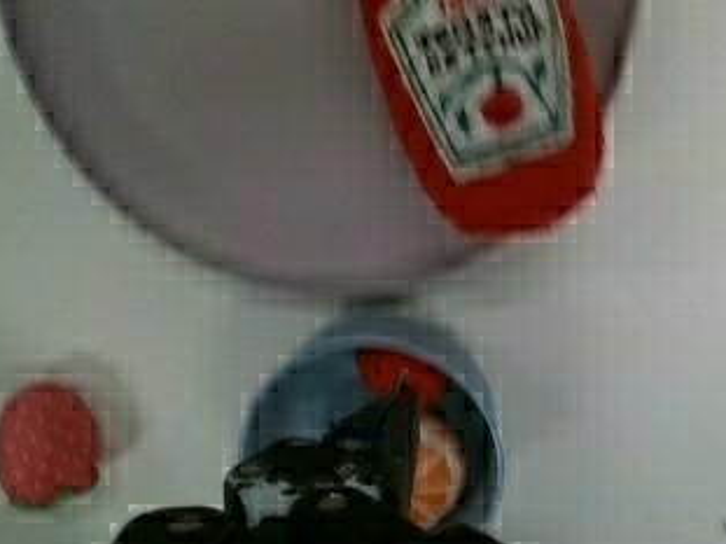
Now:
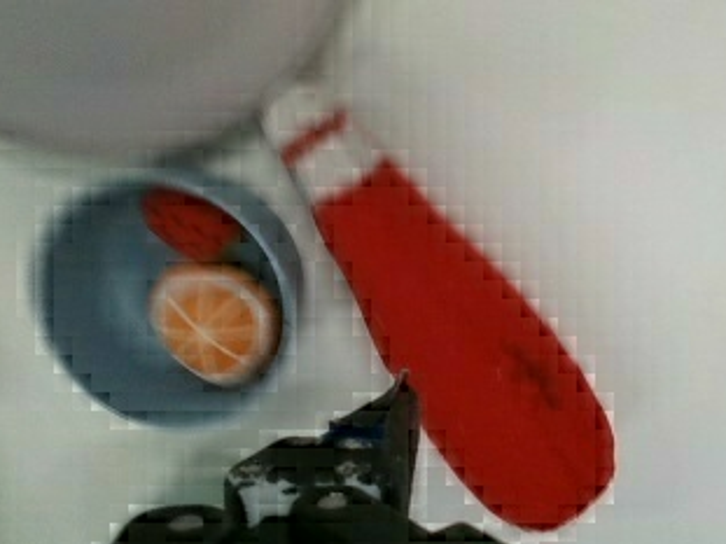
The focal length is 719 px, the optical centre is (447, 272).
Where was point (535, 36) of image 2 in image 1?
out of view
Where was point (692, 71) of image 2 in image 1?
out of view
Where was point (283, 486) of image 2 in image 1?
on the gripper
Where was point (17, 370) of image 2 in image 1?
out of view
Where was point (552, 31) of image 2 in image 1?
out of view
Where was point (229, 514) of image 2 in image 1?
on the gripper
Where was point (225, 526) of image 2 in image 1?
on the gripper
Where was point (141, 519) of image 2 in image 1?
on the gripper
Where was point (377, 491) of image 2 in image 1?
on the gripper
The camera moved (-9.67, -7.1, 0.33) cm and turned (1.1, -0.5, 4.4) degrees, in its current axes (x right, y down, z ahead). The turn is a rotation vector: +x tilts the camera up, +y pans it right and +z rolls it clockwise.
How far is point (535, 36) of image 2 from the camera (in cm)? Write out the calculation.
Same point in image 1: out of view, so can't triangulate
Depth ≈ 29.6 cm
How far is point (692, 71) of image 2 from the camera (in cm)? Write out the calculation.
Same point in image 1: out of view, so can't triangulate
Depth ≈ 29.9 cm
